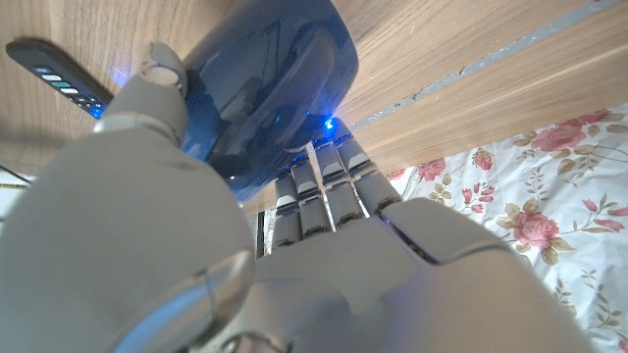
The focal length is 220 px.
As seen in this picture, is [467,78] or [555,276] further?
[555,276]

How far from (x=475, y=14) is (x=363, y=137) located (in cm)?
22.6

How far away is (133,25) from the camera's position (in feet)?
0.69

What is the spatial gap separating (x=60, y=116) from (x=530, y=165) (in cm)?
78.4

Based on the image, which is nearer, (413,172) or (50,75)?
(50,75)

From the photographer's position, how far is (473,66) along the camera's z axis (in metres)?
0.27

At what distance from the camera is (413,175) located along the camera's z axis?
1.847 ft

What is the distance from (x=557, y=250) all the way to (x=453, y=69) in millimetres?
329

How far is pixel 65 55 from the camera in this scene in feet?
0.78

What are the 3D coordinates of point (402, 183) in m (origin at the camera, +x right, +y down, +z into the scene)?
(0.247, 0.006, 0.578)

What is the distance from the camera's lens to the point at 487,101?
337mm

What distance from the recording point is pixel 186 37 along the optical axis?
224mm

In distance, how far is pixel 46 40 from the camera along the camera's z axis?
220 millimetres

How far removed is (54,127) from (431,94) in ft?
1.91

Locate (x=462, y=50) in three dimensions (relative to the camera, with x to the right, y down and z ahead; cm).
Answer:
(17.6, -13.8, 25.2)

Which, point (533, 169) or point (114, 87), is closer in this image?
point (114, 87)

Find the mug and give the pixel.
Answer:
(265, 88)

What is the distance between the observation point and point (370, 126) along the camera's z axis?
385 mm
